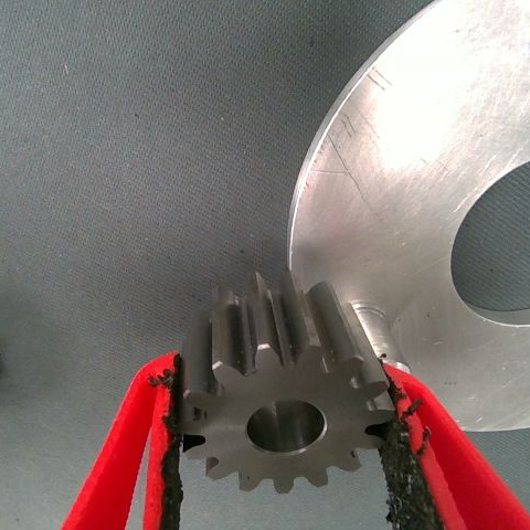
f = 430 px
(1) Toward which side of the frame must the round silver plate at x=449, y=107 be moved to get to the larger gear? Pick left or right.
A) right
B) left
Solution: B
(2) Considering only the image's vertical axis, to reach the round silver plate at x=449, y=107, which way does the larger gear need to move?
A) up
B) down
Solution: A
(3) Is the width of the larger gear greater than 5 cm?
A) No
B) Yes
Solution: A
